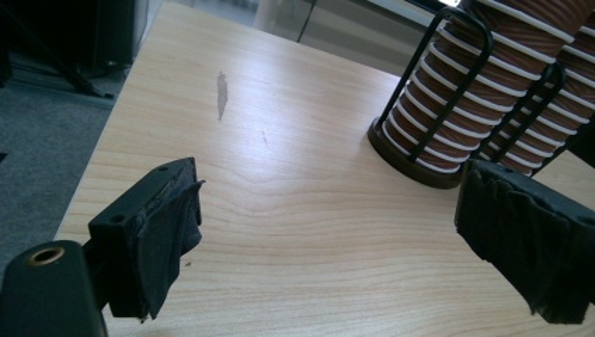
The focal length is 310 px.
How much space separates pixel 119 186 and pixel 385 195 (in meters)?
0.185

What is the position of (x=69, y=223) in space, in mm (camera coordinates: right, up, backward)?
(-101, -25, -134)

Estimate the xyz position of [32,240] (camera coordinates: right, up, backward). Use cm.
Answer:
(-66.6, -18.1, -76.0)

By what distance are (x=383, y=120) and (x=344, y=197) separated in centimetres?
13.1

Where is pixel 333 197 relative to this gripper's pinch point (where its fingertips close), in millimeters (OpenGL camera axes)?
(16, -13, -105)

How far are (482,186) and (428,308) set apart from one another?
114 mm

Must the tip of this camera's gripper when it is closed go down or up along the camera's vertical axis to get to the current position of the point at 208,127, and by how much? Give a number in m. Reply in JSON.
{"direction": "up", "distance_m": 0.039}

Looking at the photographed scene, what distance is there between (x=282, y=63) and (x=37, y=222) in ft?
2.718

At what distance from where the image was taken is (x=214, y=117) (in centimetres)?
24.2

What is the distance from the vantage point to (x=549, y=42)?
0.696 feet

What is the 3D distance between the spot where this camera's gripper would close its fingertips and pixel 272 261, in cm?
6.4

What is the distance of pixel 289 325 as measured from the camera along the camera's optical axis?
13.5 cm

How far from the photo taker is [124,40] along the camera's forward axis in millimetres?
1328

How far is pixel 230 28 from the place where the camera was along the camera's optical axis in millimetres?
434

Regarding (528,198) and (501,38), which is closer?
(528,198)

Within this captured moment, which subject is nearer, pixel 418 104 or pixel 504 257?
pixel 504 257

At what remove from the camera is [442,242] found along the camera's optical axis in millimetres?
224

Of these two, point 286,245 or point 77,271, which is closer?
point 77,271

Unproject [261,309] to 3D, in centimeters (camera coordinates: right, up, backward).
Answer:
(-1.6, -6.3, -13.6)

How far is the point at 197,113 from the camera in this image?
0.238 meters

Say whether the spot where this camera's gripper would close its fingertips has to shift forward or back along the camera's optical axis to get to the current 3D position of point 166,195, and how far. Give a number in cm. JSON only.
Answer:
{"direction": "back", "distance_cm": 3.6}

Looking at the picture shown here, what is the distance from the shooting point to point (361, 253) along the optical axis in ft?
0.608

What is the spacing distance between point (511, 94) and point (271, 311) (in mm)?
241

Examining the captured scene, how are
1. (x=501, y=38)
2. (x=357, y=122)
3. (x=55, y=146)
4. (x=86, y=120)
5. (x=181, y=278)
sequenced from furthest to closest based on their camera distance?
(x=86, y=120) → (x=55, y=146) → (x=357, y=122) → (x=501, y=38) → (x=181, y=278)

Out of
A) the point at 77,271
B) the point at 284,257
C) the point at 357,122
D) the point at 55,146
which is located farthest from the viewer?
the point at 55,146

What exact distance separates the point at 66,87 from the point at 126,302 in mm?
1551

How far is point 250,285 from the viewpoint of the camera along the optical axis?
0.470 feet
